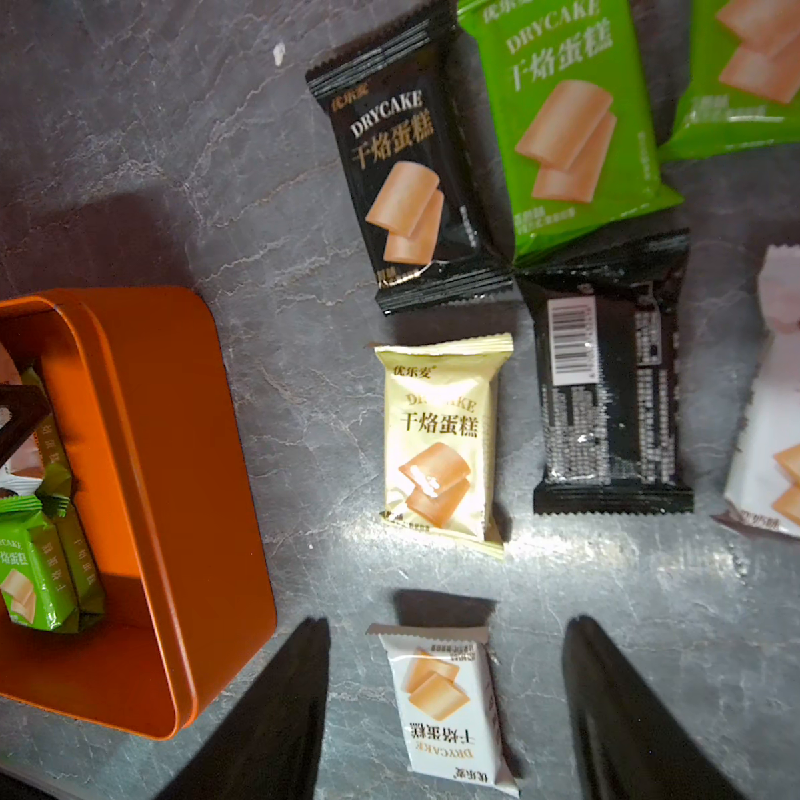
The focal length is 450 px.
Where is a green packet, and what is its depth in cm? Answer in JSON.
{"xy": [557, 51], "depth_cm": 13.2}
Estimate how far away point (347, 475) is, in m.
0.208
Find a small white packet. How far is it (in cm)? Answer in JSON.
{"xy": [446, 704], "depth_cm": 19.7}
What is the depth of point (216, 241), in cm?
20.5
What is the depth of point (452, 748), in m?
0.202
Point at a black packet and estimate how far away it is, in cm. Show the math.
Location: (602, 301)
Endpoints: (603, 250), (607, 512)
Apparent span = √((607 - 603)² + (512 - 250)²) = 262 px
Actual span ≈ 8.3 cm
Depth = focal length × actual span / apparent span = 450 × 8.3 / 262 = 14.3 cm
